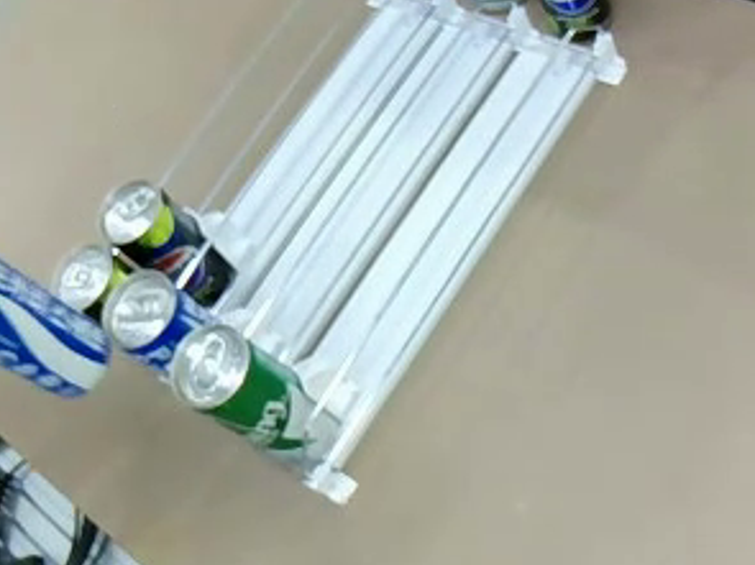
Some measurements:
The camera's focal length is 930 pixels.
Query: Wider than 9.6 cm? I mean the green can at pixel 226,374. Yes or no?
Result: no
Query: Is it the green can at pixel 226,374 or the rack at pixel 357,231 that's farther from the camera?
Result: The rack.
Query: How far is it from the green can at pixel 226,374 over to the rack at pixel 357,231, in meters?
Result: They're about 0.207 m apart.
